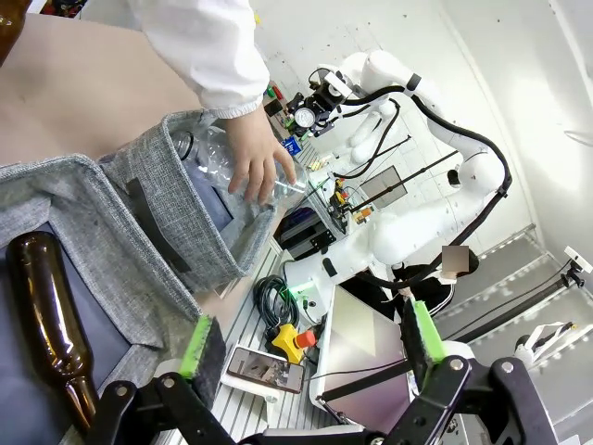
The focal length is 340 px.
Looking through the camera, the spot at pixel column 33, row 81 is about 0.3 m away.
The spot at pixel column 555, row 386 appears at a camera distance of 1.9 m.
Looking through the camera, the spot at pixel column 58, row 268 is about 0.2 m away.
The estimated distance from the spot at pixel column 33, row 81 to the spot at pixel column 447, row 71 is 3.5 m.
